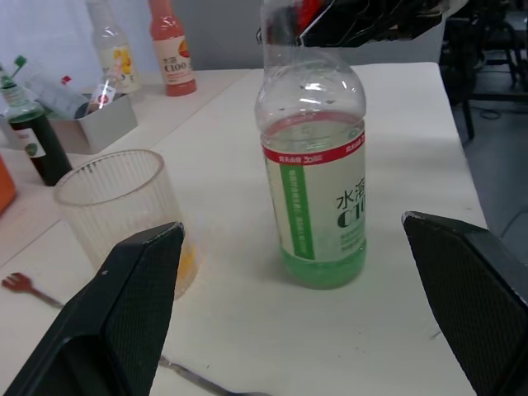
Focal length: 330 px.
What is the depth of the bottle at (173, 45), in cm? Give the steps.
Physical size ≈ 5.9 cm
Endpoints: (155, 50), (185, 43)
Apparent size = √((185 - 155)² + (50 - 43)²) = 31 px
Distance = focal length · physical size / apparent size = 330 · 5.9 / 31 = 62.8 cm
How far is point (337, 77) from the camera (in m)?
0.165
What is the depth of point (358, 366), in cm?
17.8
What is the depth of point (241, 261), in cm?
25.9
